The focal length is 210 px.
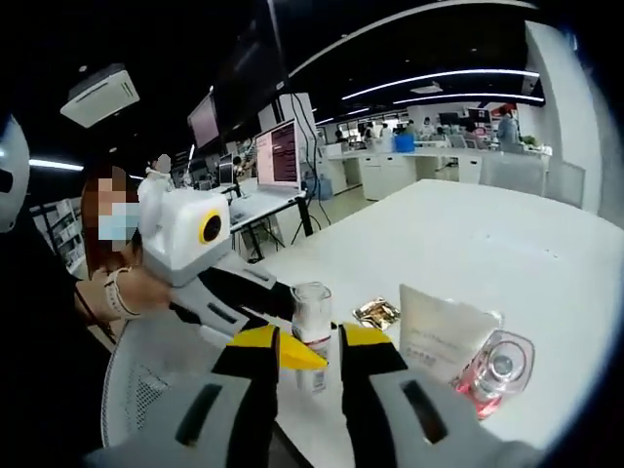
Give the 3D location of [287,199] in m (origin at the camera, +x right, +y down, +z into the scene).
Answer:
(-0.069, -0.103, 0.603)

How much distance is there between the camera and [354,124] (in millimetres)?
4885

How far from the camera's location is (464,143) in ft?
7.58

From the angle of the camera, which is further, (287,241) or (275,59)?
(287,241)

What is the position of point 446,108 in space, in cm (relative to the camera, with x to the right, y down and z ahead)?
(354.6, -327.3, 373.3)

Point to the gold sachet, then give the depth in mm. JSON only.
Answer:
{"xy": [376, 312], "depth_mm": 310}

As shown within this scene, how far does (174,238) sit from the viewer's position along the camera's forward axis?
119 millimetres

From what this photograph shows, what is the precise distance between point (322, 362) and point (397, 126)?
6.02 m

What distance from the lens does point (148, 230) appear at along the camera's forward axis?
11.9 cm

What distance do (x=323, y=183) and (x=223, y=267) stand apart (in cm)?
362.9

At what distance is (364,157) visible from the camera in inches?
112.19

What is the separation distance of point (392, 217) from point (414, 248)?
20.7cm

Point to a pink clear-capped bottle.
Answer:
(492, 375)

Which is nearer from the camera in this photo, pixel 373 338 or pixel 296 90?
pixel 373 338

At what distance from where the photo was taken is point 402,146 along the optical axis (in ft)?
8.08

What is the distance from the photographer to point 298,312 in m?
0.14

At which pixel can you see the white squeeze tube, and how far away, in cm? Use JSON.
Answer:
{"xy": [444, 336], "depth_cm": 8.2}

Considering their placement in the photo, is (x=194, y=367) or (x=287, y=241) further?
(x=287, y=241)

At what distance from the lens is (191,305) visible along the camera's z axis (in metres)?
0.13

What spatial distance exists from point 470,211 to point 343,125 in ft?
17.31
